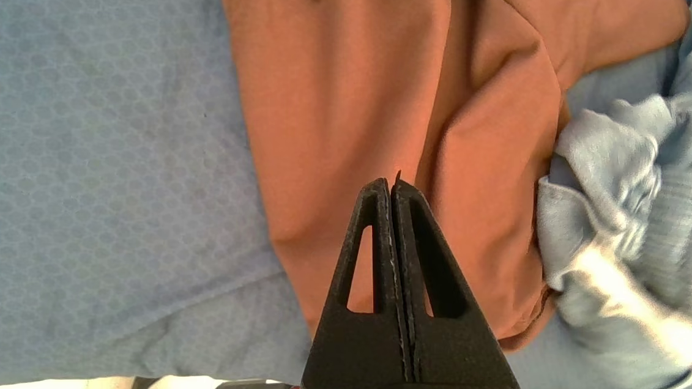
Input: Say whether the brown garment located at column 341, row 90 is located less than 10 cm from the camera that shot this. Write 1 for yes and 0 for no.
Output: 0
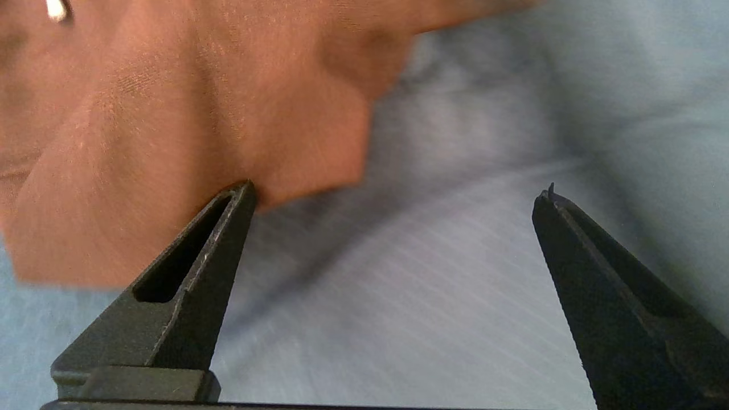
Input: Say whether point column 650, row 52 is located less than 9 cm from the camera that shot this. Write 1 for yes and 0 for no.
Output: 0
